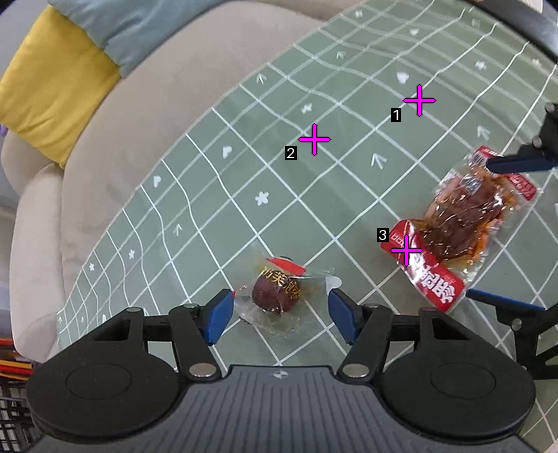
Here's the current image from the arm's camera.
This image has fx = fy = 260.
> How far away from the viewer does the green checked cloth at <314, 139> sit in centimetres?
Roughly 23.1 cm from the viewpoint.
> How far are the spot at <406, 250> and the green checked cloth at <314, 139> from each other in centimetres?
13.3 cm
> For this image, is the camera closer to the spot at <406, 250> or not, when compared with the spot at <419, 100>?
yes
